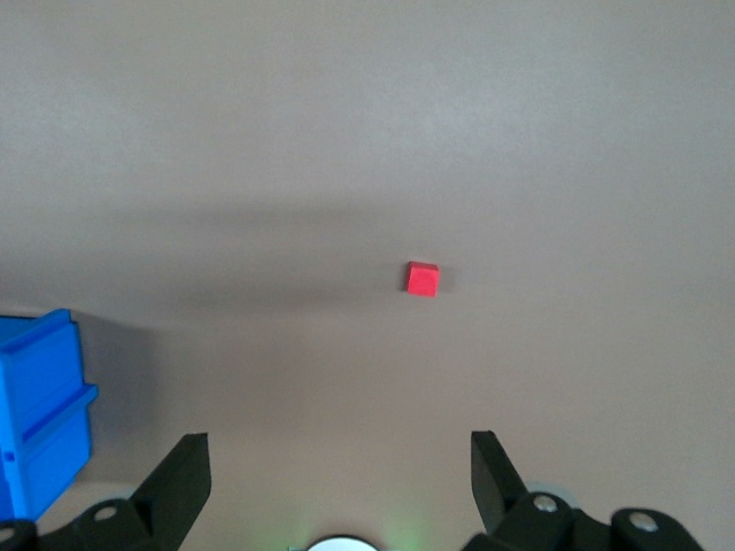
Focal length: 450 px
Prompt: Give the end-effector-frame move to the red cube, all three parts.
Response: right 0.079 metres, up 0.008 metres, forward 0.399 metres

